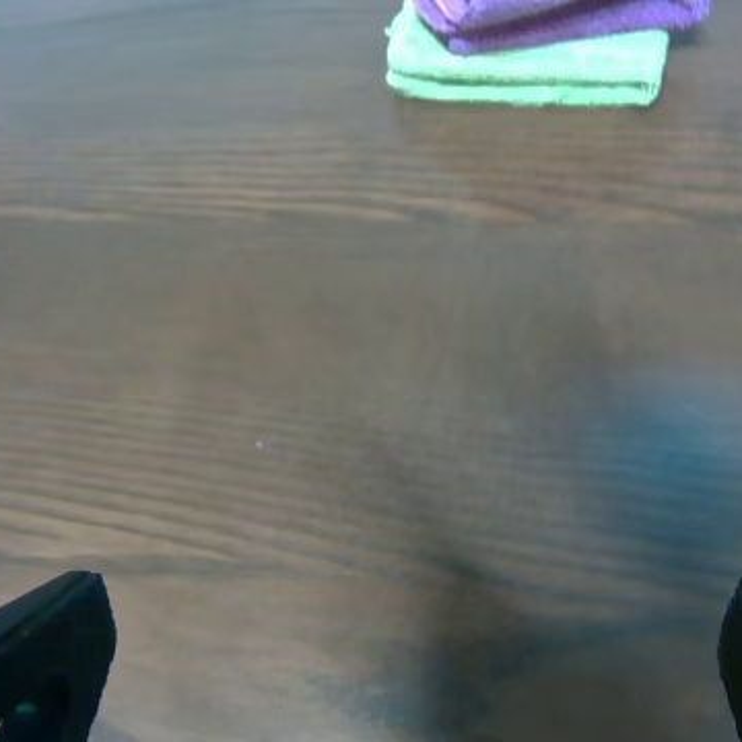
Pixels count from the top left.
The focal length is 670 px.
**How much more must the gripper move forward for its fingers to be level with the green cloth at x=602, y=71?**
about 317 mm

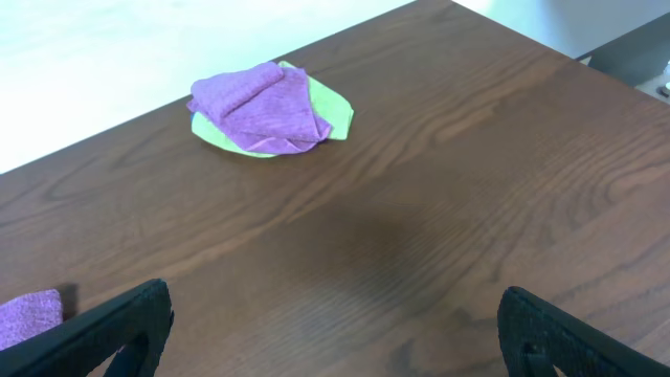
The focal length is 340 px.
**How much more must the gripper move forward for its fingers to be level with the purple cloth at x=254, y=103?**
about 385 mm

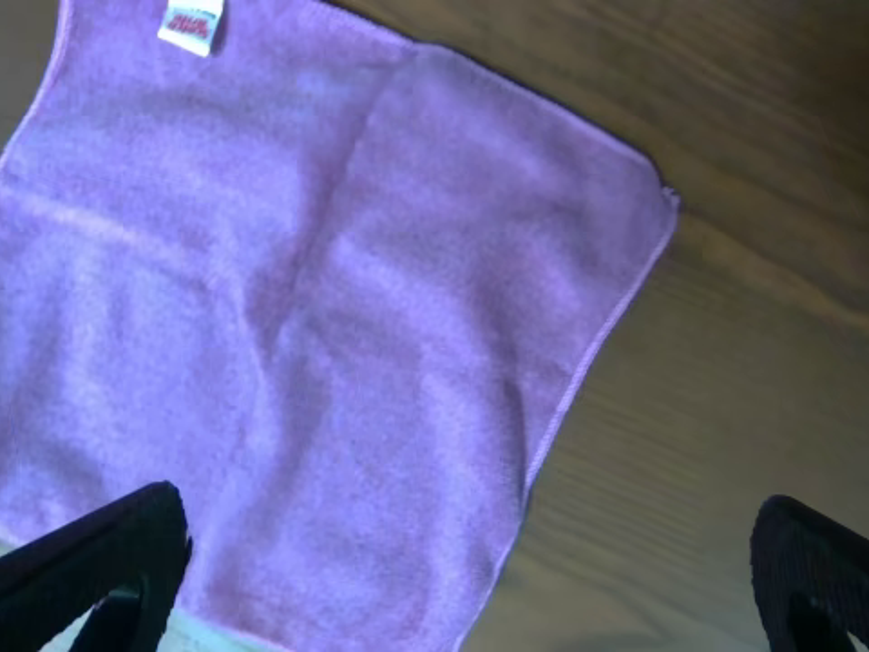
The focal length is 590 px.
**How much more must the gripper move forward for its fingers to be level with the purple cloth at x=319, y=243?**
about 187 mm

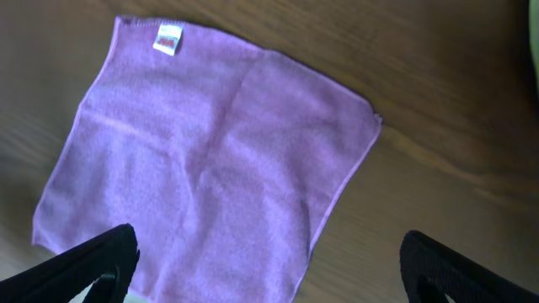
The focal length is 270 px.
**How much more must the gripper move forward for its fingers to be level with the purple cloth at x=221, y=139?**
about 187 mm

